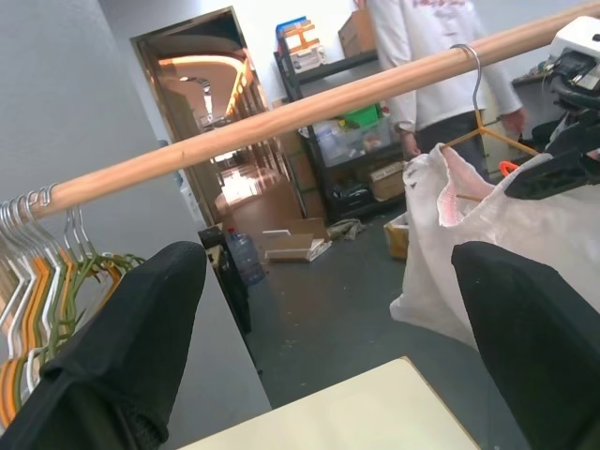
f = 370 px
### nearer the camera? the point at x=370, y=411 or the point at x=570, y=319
point at x=570, y=319

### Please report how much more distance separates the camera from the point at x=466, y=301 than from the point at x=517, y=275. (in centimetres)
2.2

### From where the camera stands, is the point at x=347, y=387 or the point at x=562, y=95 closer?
point at x=562, y=95

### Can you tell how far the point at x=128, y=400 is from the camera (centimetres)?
6.2

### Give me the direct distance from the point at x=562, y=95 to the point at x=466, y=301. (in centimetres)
24.3

